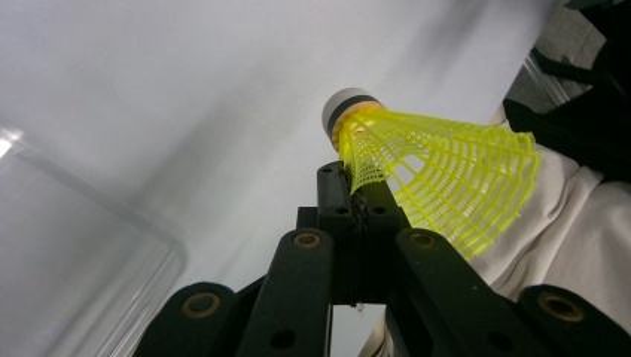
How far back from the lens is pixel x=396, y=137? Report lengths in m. 0.105 m.
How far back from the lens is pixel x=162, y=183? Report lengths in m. 0.214 m.
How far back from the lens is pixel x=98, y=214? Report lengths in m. 0.199 m.
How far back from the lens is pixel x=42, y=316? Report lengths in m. 0.187 m.
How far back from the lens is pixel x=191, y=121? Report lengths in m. 0.221 m.
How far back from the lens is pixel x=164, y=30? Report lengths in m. 0.215 m.
